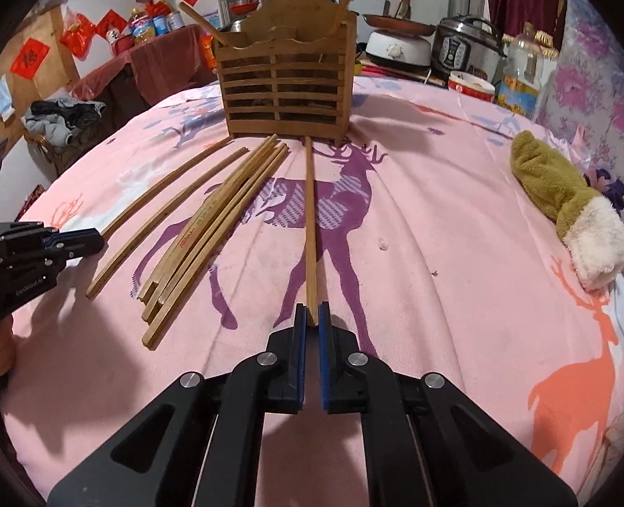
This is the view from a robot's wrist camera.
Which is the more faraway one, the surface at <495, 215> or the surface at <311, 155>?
surface at <311, 155>
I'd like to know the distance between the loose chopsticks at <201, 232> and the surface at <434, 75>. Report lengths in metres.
0.865
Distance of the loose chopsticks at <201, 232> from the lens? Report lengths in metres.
0.162
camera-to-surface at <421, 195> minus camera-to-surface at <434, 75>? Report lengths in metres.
-0.404
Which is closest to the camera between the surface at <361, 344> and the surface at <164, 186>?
surface at <361, 344>
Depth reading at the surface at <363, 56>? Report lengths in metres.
0.648
